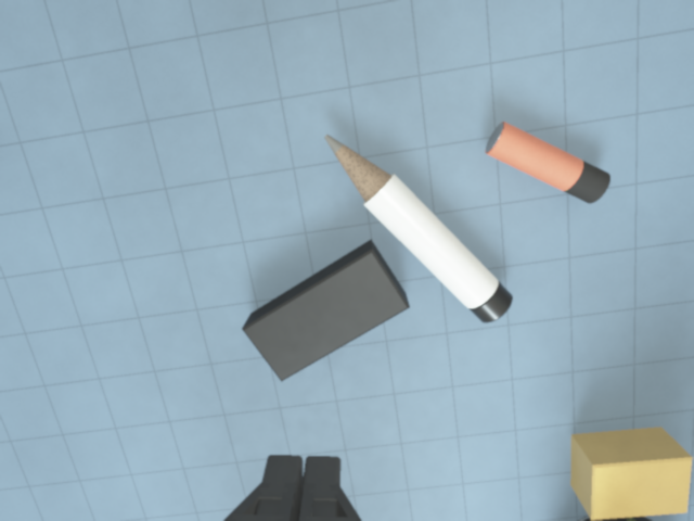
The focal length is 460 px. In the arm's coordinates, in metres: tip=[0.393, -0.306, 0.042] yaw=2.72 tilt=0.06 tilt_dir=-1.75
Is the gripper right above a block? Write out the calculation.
Block: at (326, 310)
Where the gripper would land: (326, 340)
Offset right in the picture ≈ 0.001 m
Offset up in the picture ≈ 0.013 m
Picture right, in the arm's axes = (cos(yaw), sin(yaw)) = (cos(2.72), sin(2.72)) = (-0.912, 0.409)
Picture up, in the arm's axes = (-sin(yaw), cos(yaw)) = (-0.409, -0.912)
Move = offset right × picture right + offset up × picture up = 0.001 × (-0.912, 0.409) + 0.013 × (-0.409, -0.912) = (-0.006, -0.011) m
Target = tip + move = (0.393, -0.306) + (-0.006, -0.011) = (0.387, -0.317) m
Length of the move = √((-0.006)² + (-0.011)²) = 0.013 m
Lined up (within 0.02 m)? 0.013 < 0.02, so yes
